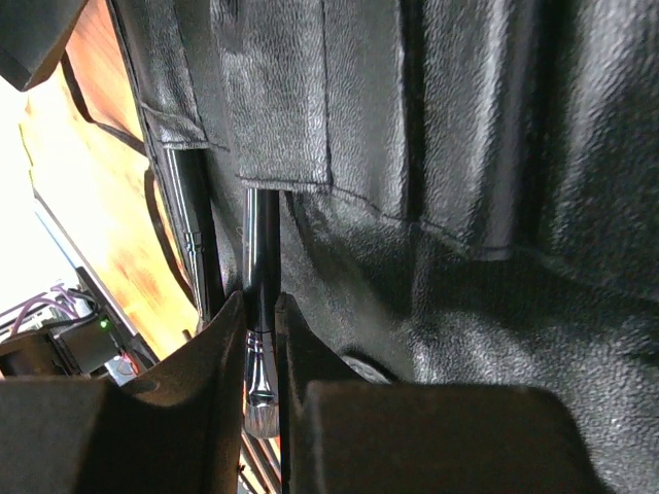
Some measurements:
The roll at pixel [470, 154] appears at a camera distance of 0.087 metres.
The z-distance from the camera to the black brush at pixel [262, 247] is 0.131 metres.
Comparing point [551, 275] and point [363, 372], the smaller distance from the camera belongs to point [551, 275].
